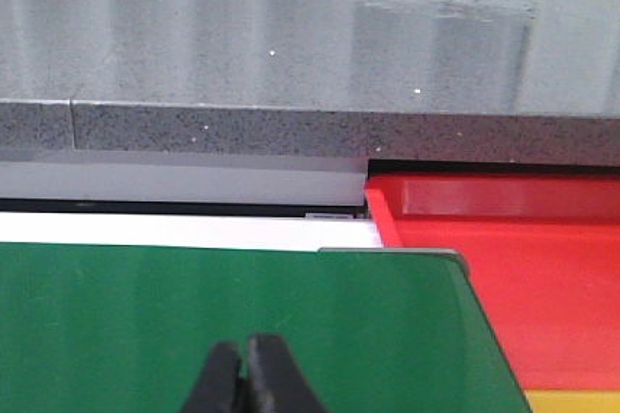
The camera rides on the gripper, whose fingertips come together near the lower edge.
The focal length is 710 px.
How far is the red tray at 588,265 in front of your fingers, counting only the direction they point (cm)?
34.1 centimeters.
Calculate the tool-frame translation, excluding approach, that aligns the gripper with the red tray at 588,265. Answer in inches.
9.4 inches right, then 5.6 inches down.
